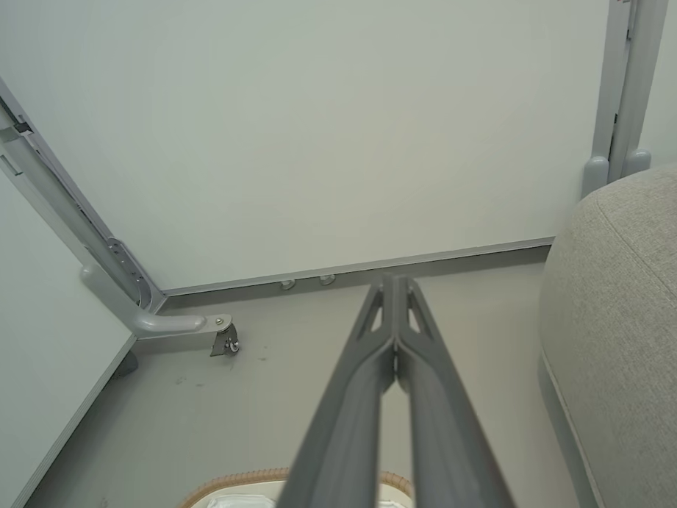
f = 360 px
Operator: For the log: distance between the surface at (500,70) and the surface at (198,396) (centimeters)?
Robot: 79
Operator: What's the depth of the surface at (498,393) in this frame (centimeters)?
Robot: 54
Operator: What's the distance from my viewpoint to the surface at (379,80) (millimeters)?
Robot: 562
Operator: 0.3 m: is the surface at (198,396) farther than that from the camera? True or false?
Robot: True
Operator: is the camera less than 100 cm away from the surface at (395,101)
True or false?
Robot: True
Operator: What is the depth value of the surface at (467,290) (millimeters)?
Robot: 735
